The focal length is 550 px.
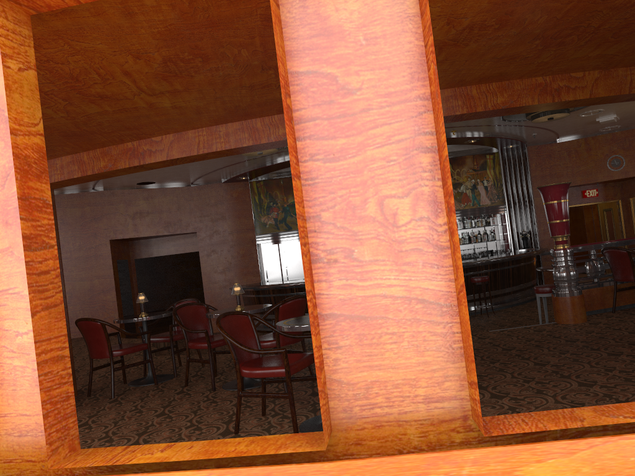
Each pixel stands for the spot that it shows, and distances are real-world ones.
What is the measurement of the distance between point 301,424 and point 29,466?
2.17m

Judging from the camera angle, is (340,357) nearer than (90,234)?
Yes

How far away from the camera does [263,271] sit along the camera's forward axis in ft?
45.0

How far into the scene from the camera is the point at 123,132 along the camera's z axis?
4157 mm

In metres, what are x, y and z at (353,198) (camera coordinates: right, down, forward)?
(0.11, -0.14, 1.66)

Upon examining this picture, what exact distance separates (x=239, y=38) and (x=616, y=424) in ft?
7.44

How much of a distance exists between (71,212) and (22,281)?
440 inches

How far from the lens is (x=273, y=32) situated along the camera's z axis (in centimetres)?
268

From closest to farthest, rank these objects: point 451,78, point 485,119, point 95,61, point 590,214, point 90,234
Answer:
point 95,61, point 451,78, point 485,119, point 90,234, point 590,214

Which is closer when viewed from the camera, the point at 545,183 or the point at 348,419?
the point at 348,419

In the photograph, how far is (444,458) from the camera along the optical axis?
142 cm

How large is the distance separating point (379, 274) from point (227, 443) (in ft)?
2.26

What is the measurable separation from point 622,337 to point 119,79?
4.94 meters

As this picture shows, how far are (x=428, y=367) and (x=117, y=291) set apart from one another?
1177cm

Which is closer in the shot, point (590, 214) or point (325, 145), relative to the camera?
point (325, 145)

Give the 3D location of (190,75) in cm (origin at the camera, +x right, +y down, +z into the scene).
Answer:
(-73, -97, 313)

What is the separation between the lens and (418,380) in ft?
5.37

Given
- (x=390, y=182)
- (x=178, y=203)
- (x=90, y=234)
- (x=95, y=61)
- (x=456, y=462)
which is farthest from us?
(x=178, y=203)

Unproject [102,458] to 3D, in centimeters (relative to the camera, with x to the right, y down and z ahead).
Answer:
(-66, 65, 167)

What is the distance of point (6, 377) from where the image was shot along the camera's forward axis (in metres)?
1.85

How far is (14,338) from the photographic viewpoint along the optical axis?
72.4 inches

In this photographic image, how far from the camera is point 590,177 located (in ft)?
43.5

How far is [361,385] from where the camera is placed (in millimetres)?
1655
